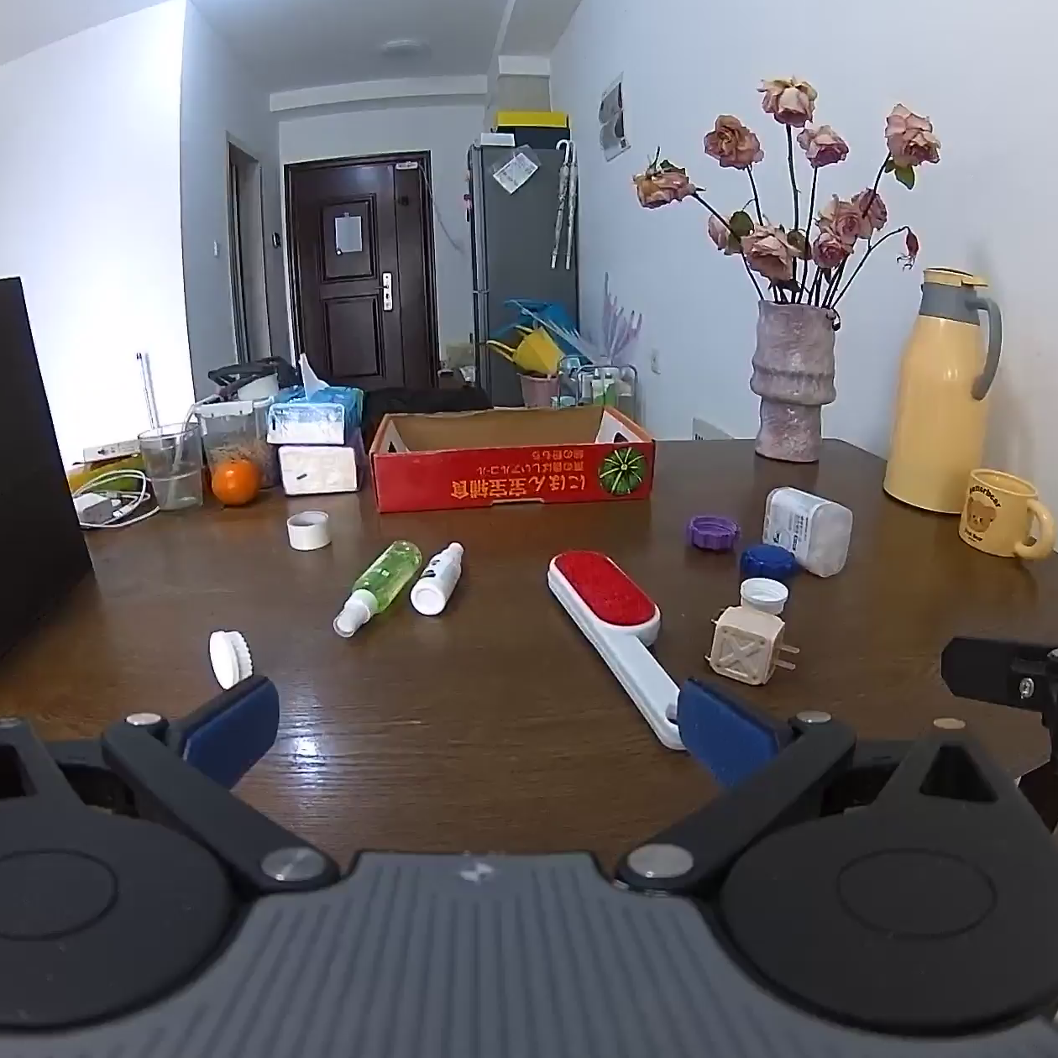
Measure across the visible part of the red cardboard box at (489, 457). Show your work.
True span ≈ 32.2 cm
Opposite edges: (372, 464), (654, 449)
Apparent span = sqrt((654 - 372)^2 + (464 - 449)^2) = 282 px
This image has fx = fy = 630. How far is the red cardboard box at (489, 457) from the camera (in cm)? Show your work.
Distance from the camera = focal length * true span / apparent span = 630 * 32.2 / 282 = 71.9 cm
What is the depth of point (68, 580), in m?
0.55
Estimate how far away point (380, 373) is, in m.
4.96
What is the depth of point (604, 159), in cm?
245.2
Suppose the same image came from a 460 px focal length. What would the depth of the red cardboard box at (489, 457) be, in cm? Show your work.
Distance from the camera = focal length * true span / apparent span = 460 * 32.2 / 282 = 52.5 cm
